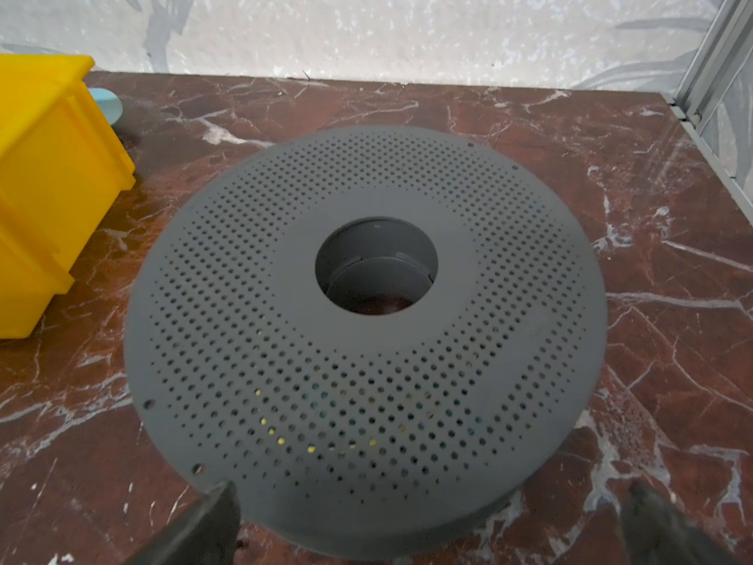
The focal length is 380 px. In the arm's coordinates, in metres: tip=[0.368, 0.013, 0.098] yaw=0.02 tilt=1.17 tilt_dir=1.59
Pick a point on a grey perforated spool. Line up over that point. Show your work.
Grey perforated spool: pixel (248, 289)
Going straight down, the gripper lands at: (418, 519)
Offset right in the picture: about -0.071 m
Offset up in the picture: about 0.078 m
Picture right, in the arm's axes = (cos(yaw), sin(yaw)) = (cos(0.02), sin(0.02)) = (1.000, 0.020)
Picture up, in the arm's axes = (-sin(yaw), cos(yaw)) = (-0.020, 1.000)
Move = offset right * picture right + offset up * picture up = -0.071 * (1.000, 0.020) + 0.078 * (-0.020, 1.000) = (-0.073, 0.077) m
Goal = tip + move = (0.368, 0.013) + (-0.073, 0.077) = (0.295, 0.090) m
Distance to move = sqrt((-0.073)^2 + 0.077^2) = 0.106 m
Lined up before moving (within 0.02 m)? 0.106 >= 0.02, so no
